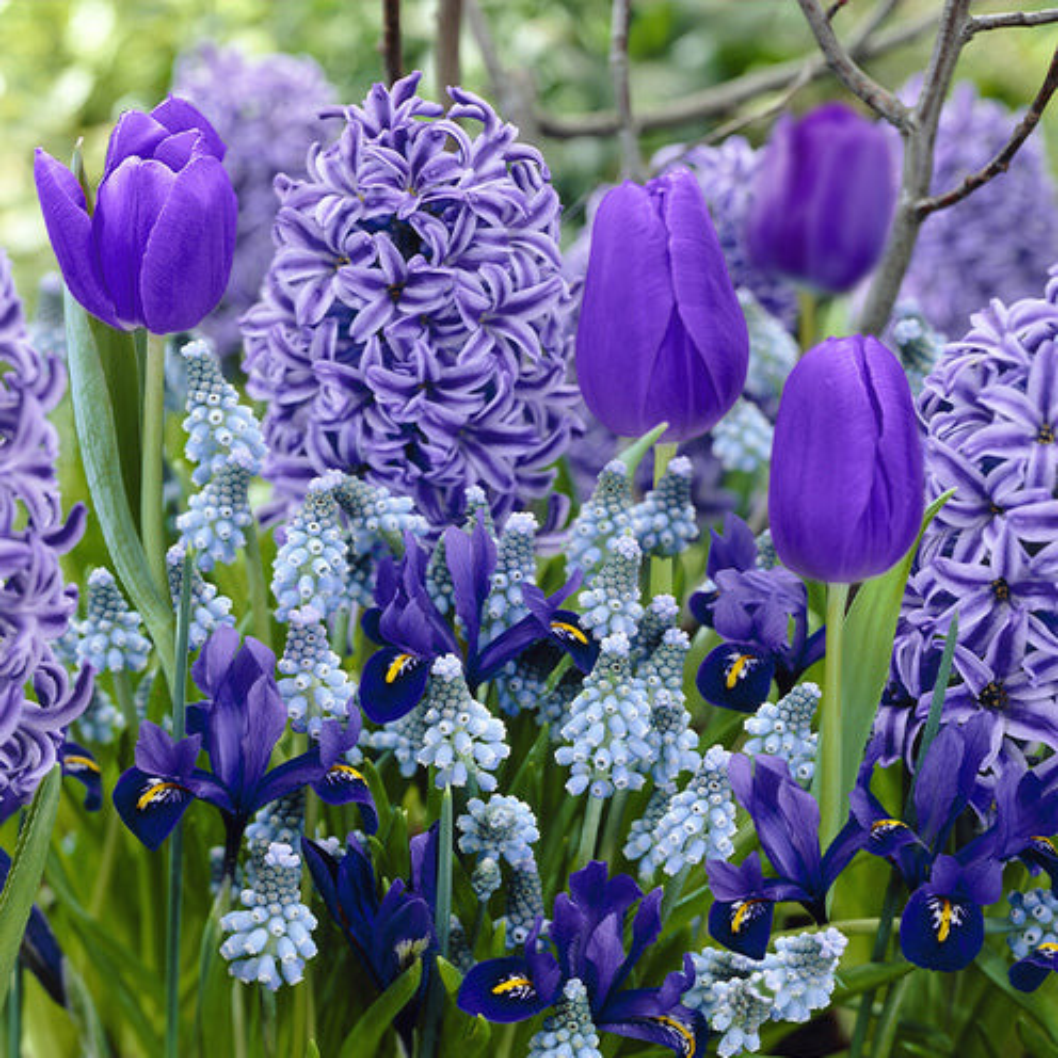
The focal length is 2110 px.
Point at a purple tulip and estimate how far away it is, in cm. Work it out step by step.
Position in the image: (660, 314)
Edge pixels: (653, 180), (664, 440)
Apparent size = sqrt((664 - 653)^2 + (440 - 180)^2) = 260 px
Physical size ≈ 6.7 cm
Depth = focal length * physical size / apparent size = 2110 * 6.7 / 260 = 54.4 cm
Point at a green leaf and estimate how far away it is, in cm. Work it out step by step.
Position in the image: (111, 481)
Edge pixels: (69, 297), (171, 685)
Apparent size = sqrt((171 - 69)^2 + (685 - 297)^2) = 401 px
Physical size ≈ 10.1 cm
Depth = focal length * physical size / apparent size = 2110 * 10.1 / 401 = 53.1 cm
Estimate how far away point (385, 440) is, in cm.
56.5
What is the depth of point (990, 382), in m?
0.536
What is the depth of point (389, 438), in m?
0.567
